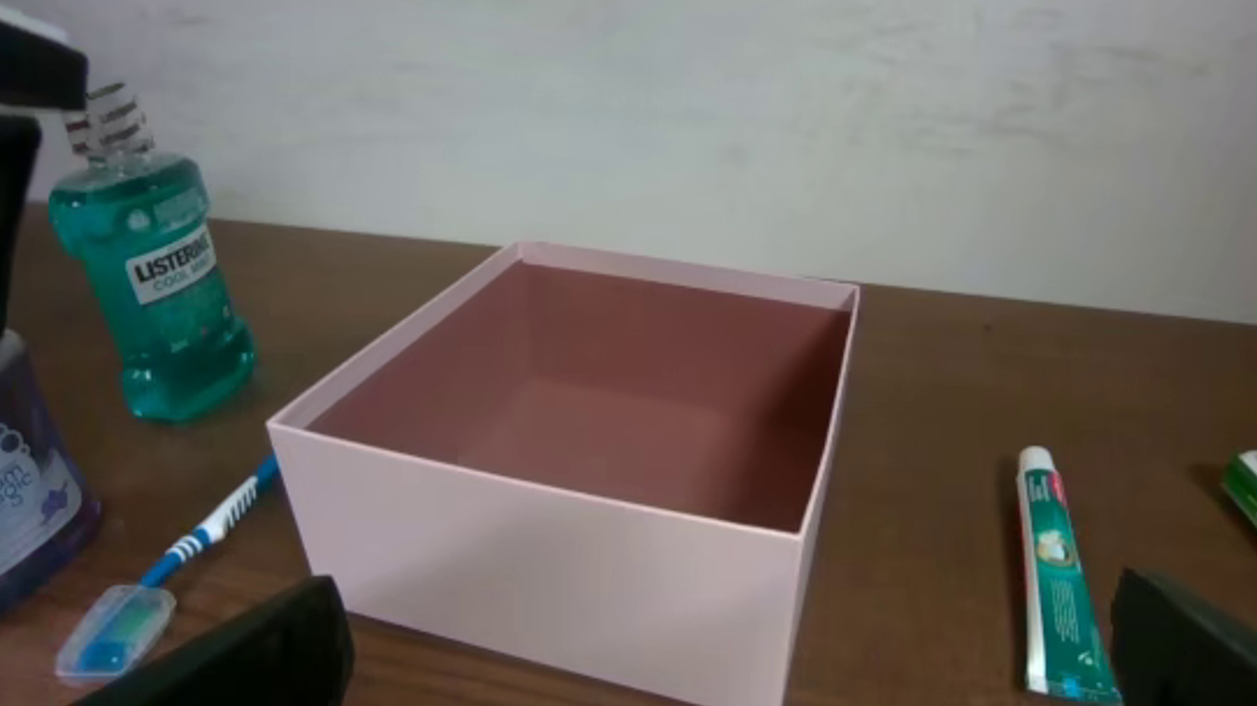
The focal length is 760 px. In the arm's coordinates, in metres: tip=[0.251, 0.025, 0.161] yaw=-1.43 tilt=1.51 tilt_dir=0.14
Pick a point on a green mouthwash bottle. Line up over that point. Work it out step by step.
Green mouthwash bottle: pixel (149, 275)
Going straight down, the gripper lands: below the picture
Gap right in the picture ≈ -0.284 m
Gap up in the picture ≈ 0.283 m
Picture right, in the arm's axes = (cos(yaw), sin(yaw)) = (cos(-1.43), sin(-1.43)) = (0.140, -0.990)
Picture up, in the arm's axes = (-sin(yaw), cos(yaw)) = (0.990, 0.140)
Move = gap right × picture right + gap up × picture up = -0.284 × (0.140, -0.990) + 0.283 × (0.990, 0.140) = (0.240, 0.321) m
Target = tip + move = (0.251, 0.025) + (0.240, 0.321) = (0.491, 0.346) m
Distance to move = √(0.240² + 0.321²) = 0.401 m
Lined up already (within 0.02 m)? 0.401 ≥ 0.02, so no
